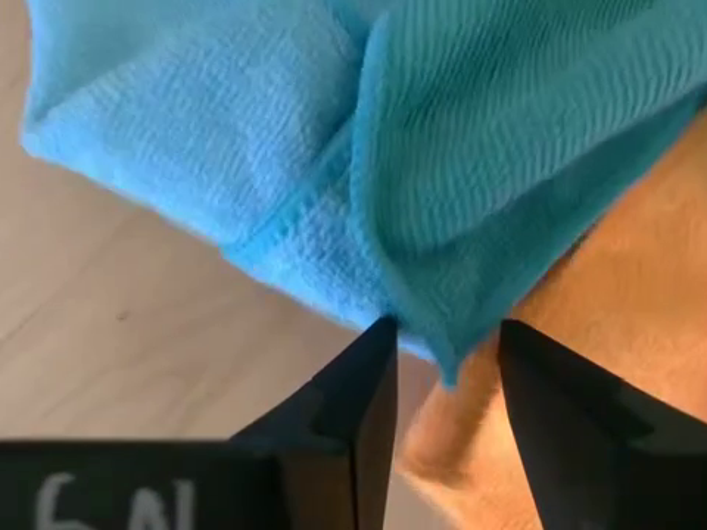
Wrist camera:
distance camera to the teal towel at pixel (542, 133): 0.09 metres
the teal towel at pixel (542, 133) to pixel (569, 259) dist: 0.03 metres
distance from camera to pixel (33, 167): 0.12 metres
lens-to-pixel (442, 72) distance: 0.09 metres
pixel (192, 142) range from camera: 0.10 metres
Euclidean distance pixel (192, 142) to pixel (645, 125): 0.10 metres
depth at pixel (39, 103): 0.10 metres
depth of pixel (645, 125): 0.10 metres
